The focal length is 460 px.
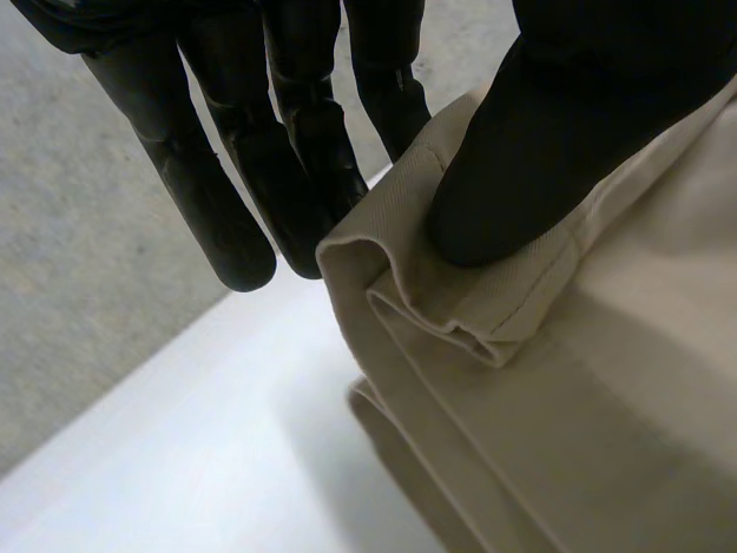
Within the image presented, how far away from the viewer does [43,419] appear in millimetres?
488

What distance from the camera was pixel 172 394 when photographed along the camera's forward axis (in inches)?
15.52

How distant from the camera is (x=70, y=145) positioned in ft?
1.515

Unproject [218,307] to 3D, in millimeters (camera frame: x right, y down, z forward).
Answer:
(-171, 35, 528)

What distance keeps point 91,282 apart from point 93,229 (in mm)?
57

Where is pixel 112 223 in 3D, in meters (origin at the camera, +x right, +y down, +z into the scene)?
(-0.272, -0.056, 0.489)

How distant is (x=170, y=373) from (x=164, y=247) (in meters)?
0.151

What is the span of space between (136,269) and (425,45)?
0.457 metres

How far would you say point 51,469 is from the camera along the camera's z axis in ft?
1.365

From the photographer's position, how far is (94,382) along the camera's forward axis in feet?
1.656

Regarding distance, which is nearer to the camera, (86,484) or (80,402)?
(86,484)

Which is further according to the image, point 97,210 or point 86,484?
point 97,210

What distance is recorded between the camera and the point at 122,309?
50.6cm

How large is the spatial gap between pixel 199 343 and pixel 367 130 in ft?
1.097

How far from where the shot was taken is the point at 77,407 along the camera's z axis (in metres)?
0.499

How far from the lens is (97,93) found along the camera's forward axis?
465mm

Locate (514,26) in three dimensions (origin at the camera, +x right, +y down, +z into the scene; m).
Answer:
(0.211, -0.362, 0.669)

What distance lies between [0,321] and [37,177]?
14.9 centimetres

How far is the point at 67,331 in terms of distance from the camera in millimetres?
486

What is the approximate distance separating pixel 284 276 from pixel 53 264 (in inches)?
9.36
